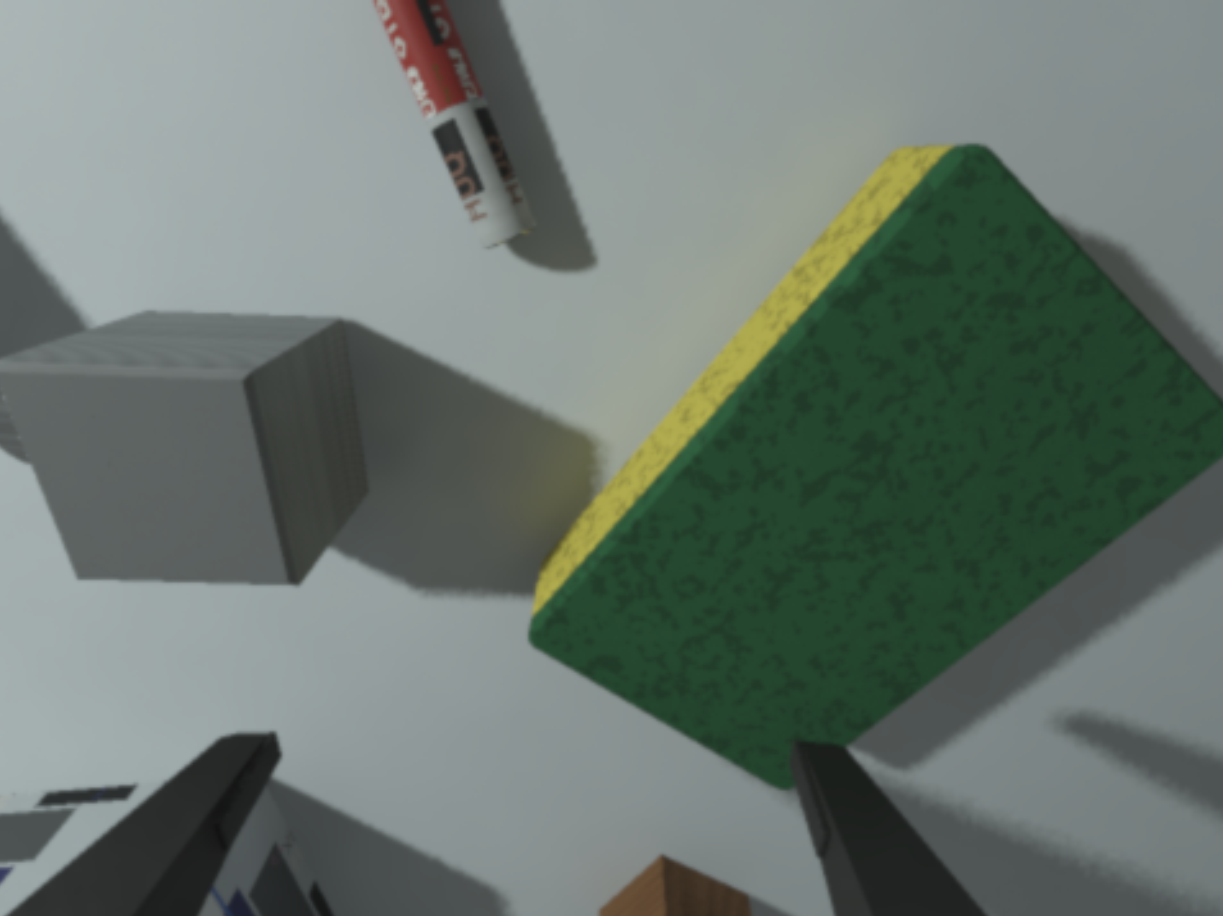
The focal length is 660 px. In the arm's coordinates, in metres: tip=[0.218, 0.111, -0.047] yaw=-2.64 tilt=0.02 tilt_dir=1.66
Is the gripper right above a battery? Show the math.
Battery: pixel (457, 116)
Spot straight below the gripper: (551, 639)
Error right in the image ≈ -0.015 m
Error up in the image ≈ 0.091 m
Image right, in the arm's axes = (cos(yaw), sin(yaw)) = (cos(-2.64), sin(-2.64)) = (-0.877, -0.481)
Image up, in the arm's axes = (-sin(yaw), cos(yaw)) = (0.481, -0.877)
Move = error right · image right + error up · image up = -0.015 · (-0.877, -0.481) + 0.091 · (0.481, -0.877) = (0.057, -0.073) m
Target = tip + move = (0.218, 0.111) + (0.057, -0.073) = (0.275, 0.038) m
Distance to move = √(0.057² + (-0.073)²) = 0.093 m
Lined up (within 0.02 m)? 0.093 ≥ 0.02, so no
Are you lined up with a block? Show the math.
Block: pixel (193, 445)
Spot straight below the gripper: (551, 639)
Error right in the image ≈ -0.053 m
Error up in the image ≈ 0.044 m
Image right, in the arm's axes = (cos(yaw), sin(yaw)) = (cos(-2.64), sin(-2.64)) = (-0.877, -0.481)
Image up, in the arm's axes = (-sin(yaw), cos(yaw)) = (0.481, -0.877)
Move = error right · image right + error up · image up = -0.053 · (-0.877, -0.481) + 0.044 · (0.481, -0.877) = (0.068, -0.013) m
Target = tip + move = (0.218, 0.111) + (0.068, -0.013) = (0.286, 0.098) m
Distance to move = √(0.068² + (-0.013)²) = 0.069 m
Lined up (within 0.02 m)? 0.069 ≥ 0.02, so no
